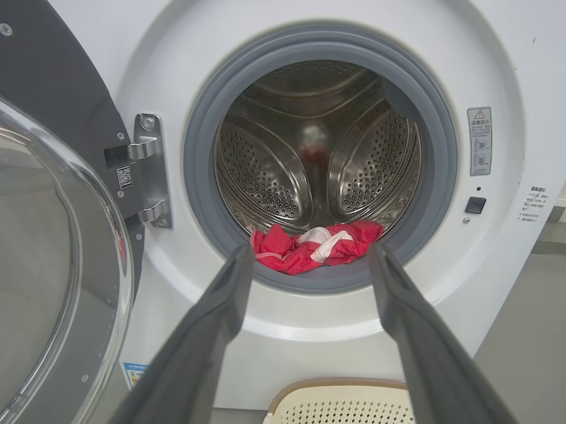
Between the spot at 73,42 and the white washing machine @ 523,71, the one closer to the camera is the spot at 73,42.
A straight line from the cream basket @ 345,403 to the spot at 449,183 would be 40.8 cm long.
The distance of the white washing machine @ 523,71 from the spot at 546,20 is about 4.9 cm.
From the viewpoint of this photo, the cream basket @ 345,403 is 47.3 cm away.
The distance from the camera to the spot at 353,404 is 47.3 cm.
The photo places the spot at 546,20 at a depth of 25.3 cm.
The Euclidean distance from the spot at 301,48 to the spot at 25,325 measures 35.0 cm.
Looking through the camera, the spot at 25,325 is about 23.6 cm away.
